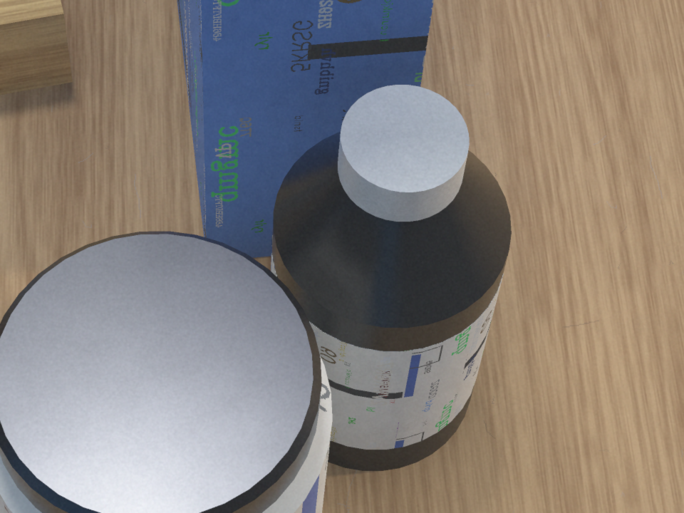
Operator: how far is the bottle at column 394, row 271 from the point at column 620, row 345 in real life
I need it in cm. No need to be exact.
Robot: 13
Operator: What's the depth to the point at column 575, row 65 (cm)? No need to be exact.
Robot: 60
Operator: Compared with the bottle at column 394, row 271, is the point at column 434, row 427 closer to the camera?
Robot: No
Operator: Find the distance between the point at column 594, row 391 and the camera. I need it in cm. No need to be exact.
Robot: 54
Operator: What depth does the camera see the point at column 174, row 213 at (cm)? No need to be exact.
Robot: 56
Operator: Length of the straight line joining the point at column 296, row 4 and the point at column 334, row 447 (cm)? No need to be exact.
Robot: 13
